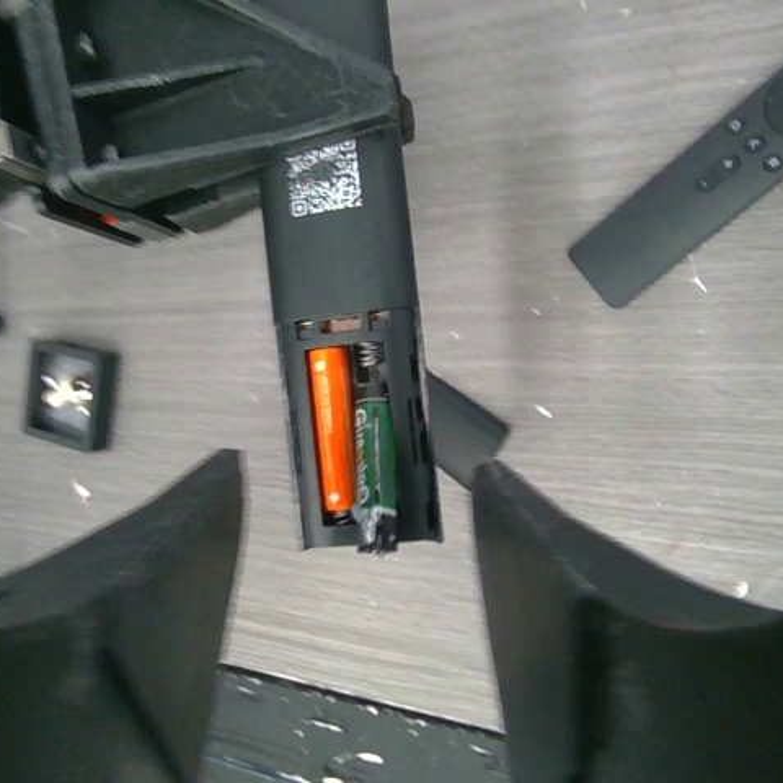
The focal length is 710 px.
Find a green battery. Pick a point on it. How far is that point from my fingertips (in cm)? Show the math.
Where the fingertips would meet: at (356, 473), depth ≈ 14.9 cm
Green battery: at (374, 504), depth ≈ 17.5 cm
Ahead = object depth - fingertip depth = 17.5 - 14.9 = 2.6 cm
Right of the fingertips ≈ 0.4 cm
Down from the fingertips ≈ 1.1 cm
Straight-line distance = sqrt(ahead^2 + right^2 + down^2) = sqrt(2.6^2 + 0.4^2 + 1.1^2) = 2.9 cm
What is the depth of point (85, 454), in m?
0.51
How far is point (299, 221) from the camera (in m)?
0.18
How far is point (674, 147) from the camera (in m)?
0.33
